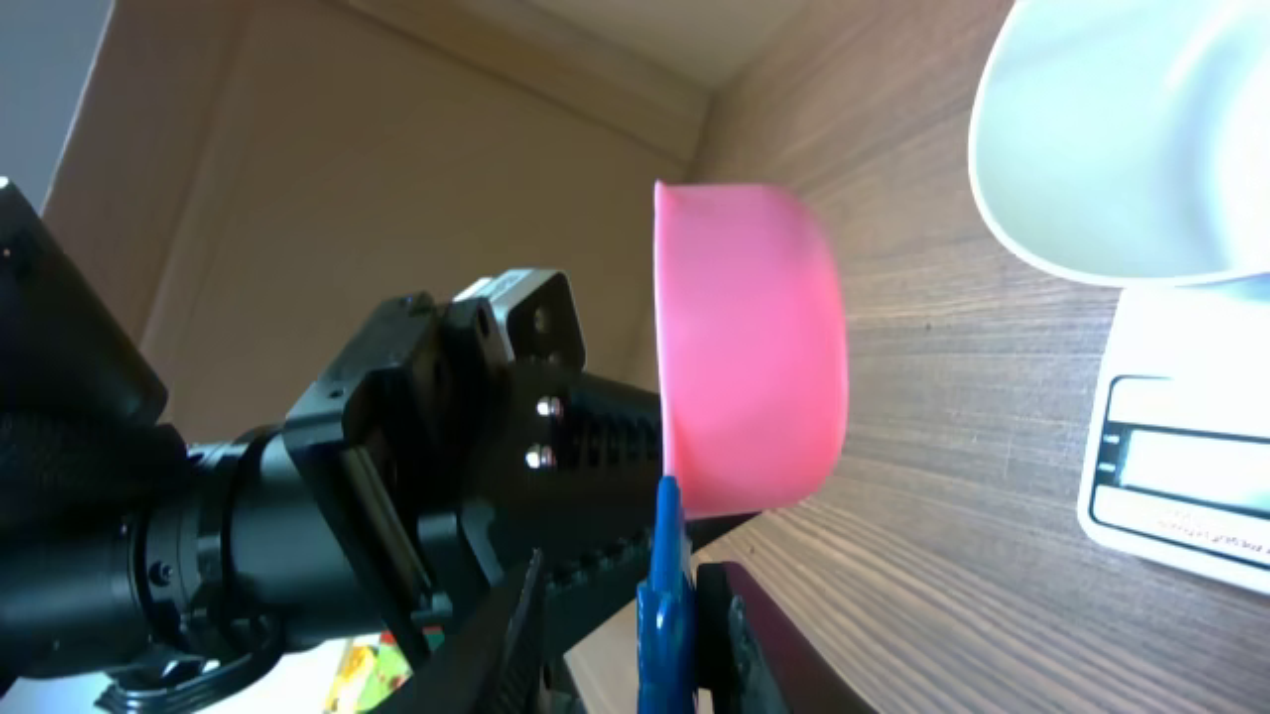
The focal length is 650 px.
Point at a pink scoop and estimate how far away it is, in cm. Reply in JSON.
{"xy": [751, 324], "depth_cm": 11.1}
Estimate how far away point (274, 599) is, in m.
0.147
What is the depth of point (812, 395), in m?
0.111
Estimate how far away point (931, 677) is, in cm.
29.4
